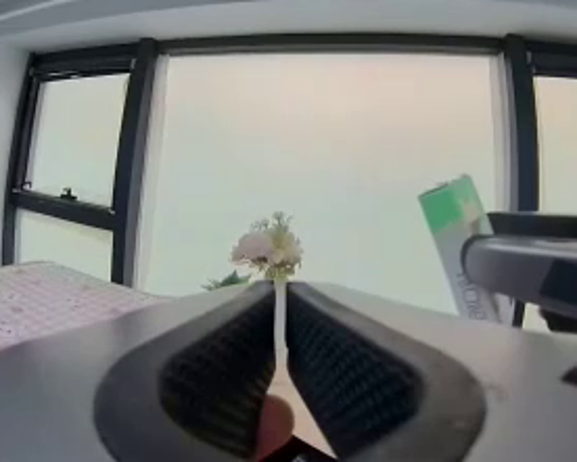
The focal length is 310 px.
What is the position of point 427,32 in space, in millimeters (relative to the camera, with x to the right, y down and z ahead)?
(591, -777, 1053)

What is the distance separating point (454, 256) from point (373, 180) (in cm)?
112.2

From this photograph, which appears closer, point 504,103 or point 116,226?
point 504,103

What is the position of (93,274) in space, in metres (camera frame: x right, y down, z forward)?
(-1.011, 0.280, 1.558)

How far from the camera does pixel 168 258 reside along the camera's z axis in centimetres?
147.4

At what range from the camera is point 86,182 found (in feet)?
4.996

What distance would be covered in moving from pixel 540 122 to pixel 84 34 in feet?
7.080

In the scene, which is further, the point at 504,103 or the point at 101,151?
the point at 101,151

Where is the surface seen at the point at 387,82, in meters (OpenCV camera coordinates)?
(0.423, -0.595, 1.171)

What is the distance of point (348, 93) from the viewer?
47.55 inches

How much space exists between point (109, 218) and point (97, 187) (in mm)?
216

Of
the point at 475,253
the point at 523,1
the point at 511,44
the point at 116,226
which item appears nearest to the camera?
the point at 475,253

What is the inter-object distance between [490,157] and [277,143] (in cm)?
89.8

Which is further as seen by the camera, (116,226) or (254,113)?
(116,226)

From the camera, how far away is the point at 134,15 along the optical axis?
100.2 centimetres

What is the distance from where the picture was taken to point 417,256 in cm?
126.6

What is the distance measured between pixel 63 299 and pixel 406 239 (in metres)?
1.219

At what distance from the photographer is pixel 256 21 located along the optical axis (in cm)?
105.7

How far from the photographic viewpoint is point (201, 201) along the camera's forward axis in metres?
1.400

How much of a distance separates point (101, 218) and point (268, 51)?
1.157 meters

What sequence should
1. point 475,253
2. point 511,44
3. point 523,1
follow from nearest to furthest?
point 475,253 → point 523,1 → point 511,44

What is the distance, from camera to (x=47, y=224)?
160.2 cm

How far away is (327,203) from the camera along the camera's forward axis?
129.7 centimetres
